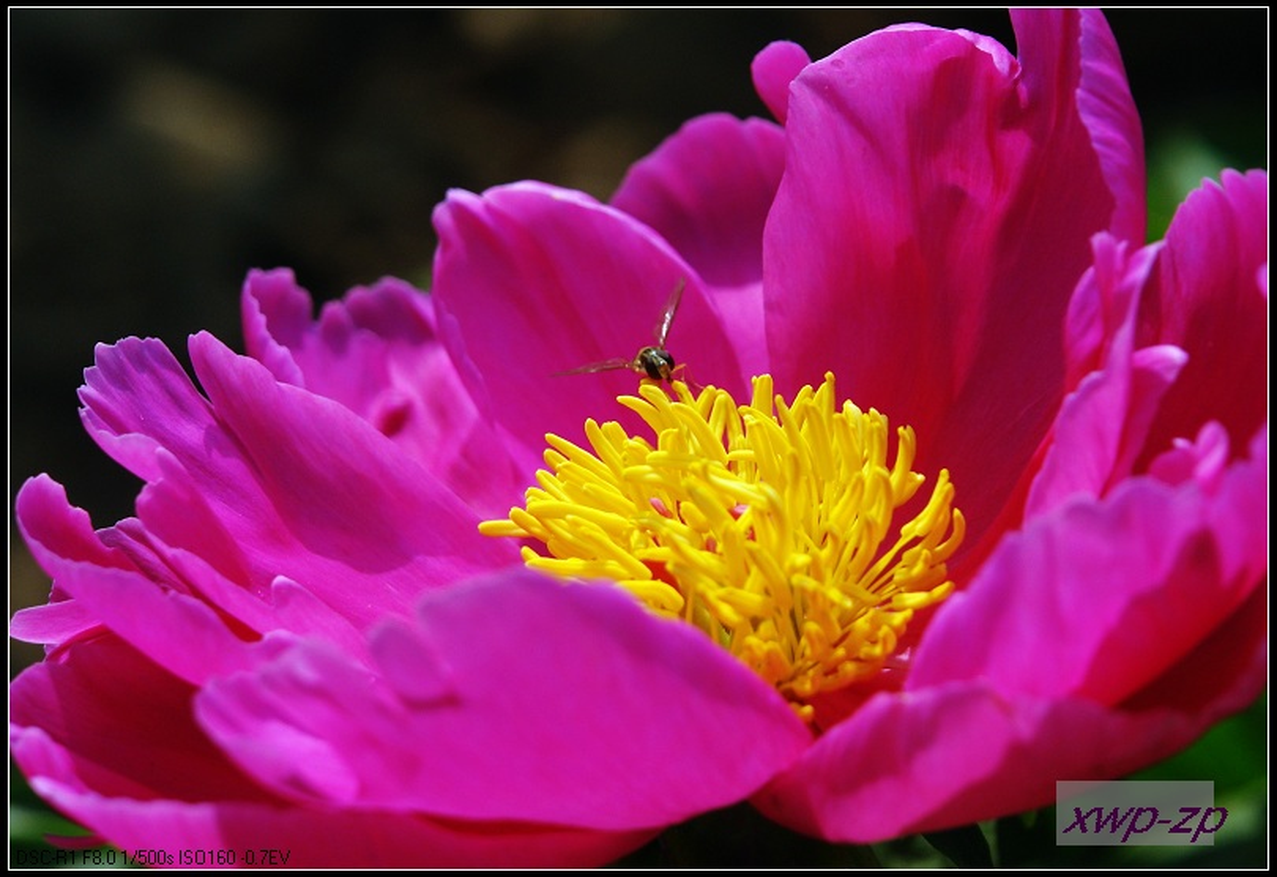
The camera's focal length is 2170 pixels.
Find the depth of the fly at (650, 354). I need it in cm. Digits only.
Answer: 20.3
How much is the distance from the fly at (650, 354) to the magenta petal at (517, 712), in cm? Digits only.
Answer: 6.2
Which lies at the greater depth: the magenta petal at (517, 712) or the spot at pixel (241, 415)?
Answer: spot at pixel (241, 415)
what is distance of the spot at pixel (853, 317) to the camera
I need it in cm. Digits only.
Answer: 19.9
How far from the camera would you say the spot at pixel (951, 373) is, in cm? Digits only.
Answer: 19.6
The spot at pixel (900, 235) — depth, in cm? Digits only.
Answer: 19.3
